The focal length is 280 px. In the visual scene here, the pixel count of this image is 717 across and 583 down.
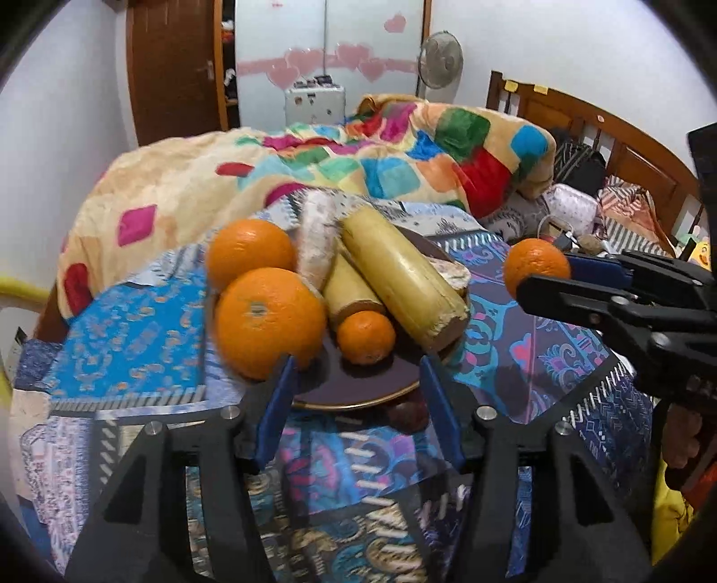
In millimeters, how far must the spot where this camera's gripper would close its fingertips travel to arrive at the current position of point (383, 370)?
35

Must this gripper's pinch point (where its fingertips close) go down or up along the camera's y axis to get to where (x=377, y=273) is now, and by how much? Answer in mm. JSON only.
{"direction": "up", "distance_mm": 44}

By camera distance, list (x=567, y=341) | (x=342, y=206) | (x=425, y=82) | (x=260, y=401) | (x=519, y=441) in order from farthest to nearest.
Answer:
(x=425, y=82), (x=342, y=206), (x=567, y=341), (x=260, y=401), (x=519, y=441)

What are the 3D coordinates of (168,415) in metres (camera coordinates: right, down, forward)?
(-0.126, 0.083, 0.136)

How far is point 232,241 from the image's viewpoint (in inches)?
6.39

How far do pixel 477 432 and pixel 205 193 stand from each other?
1.667 feet

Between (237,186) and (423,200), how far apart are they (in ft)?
1.142

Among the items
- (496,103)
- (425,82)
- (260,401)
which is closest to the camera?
(260,401)

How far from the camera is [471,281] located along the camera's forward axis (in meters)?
0.233

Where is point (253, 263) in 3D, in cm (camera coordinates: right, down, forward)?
(-6.5, -1.6, 16.1)

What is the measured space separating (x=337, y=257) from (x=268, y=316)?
0.078 m

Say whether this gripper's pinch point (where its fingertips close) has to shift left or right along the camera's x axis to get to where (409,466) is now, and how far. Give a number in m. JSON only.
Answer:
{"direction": "right", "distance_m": 0.027}

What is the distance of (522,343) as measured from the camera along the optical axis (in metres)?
0.183

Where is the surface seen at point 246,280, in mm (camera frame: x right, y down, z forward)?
(-61, -5, 139)

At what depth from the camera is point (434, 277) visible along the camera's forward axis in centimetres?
15.1

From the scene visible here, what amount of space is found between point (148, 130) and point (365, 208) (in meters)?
2.667

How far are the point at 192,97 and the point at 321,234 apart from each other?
8.259ft

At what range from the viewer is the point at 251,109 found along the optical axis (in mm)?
1469

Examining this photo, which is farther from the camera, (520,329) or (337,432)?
(520,329)

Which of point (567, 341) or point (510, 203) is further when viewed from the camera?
point (510, 203)

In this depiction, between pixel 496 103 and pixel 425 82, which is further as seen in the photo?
pixel 425 82

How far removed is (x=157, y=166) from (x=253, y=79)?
4.660ft

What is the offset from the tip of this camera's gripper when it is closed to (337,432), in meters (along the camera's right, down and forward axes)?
(-0.012, 0.045, 0.009)

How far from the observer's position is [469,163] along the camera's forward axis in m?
0.559

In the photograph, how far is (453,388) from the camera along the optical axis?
0.295ft

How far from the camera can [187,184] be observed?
42.6 cm

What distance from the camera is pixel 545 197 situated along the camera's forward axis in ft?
2.207
